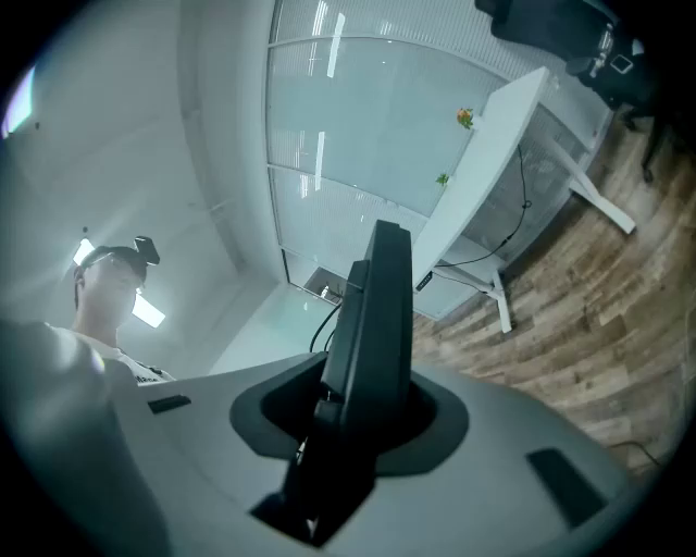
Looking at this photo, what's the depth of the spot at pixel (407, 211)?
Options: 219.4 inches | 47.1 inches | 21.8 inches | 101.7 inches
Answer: 47.1 inches
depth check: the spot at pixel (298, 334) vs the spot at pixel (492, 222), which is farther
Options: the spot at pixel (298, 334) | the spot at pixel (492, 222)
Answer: the spot at pixel (298, 334)
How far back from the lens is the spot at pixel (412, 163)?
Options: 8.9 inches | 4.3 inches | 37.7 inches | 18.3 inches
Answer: 37.7 inches
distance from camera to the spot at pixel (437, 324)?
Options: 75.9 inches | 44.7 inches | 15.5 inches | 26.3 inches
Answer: 75.9 inches
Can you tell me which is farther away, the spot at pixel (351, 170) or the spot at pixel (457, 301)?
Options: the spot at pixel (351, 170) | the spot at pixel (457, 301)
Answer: the spot at pixel (457, 301)
